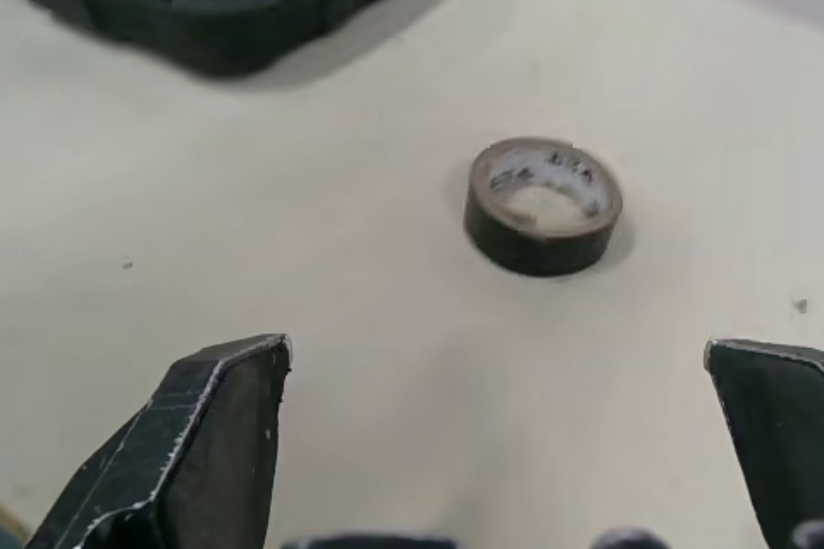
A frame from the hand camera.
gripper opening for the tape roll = 4.9 cm
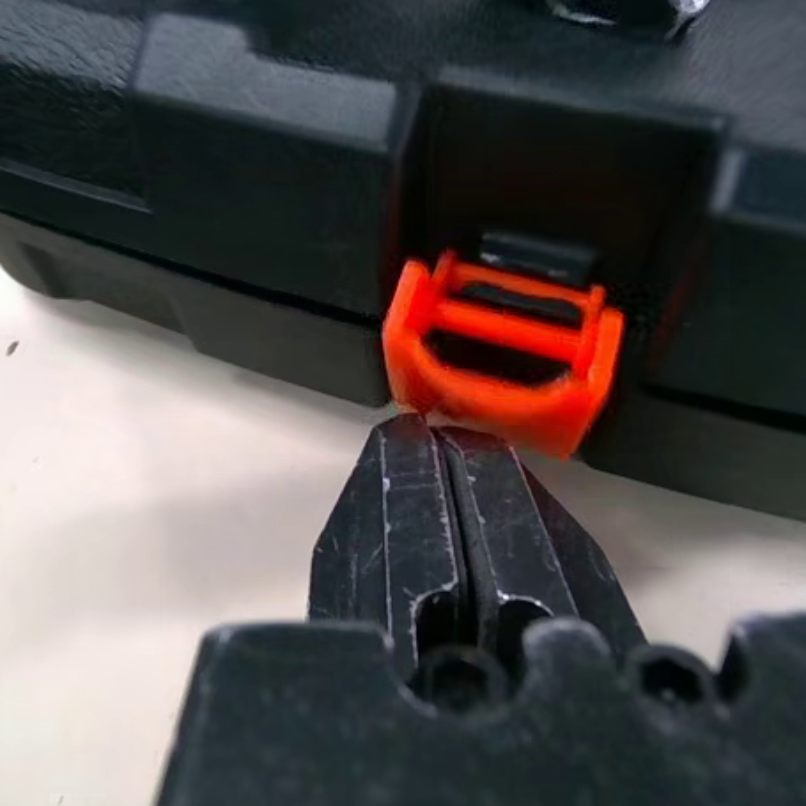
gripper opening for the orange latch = 2.8 cm
